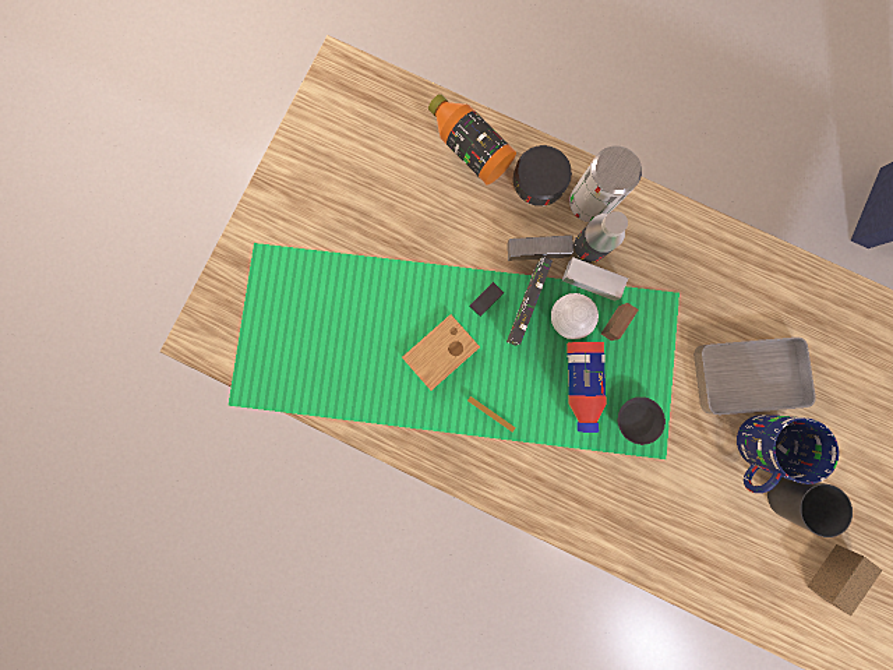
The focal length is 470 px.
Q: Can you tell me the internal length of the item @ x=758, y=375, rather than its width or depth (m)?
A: 0.152 m
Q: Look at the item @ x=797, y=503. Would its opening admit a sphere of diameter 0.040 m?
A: yes
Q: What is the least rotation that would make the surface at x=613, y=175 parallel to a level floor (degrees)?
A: 0°
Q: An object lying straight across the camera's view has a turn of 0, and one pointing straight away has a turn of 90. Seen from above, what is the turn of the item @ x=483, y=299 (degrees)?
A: 45°
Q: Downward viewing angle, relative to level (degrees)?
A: 85°
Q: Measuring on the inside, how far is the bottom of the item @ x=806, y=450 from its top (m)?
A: 0.081 m
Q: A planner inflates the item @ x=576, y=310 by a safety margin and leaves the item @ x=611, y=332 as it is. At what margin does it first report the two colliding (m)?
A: 0.020 m
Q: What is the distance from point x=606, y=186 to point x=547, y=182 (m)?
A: 0.113 m
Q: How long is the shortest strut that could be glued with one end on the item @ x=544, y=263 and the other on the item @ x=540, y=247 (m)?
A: 0.009 m
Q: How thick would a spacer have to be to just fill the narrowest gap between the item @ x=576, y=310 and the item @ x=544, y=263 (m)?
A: 0.027 m
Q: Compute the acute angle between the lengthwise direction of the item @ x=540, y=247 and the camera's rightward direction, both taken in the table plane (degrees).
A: 3°
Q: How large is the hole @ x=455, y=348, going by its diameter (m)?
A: 0.023 m
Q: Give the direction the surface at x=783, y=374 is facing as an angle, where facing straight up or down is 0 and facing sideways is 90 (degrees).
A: 0°
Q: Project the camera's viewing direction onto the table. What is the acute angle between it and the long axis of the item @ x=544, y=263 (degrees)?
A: 26°
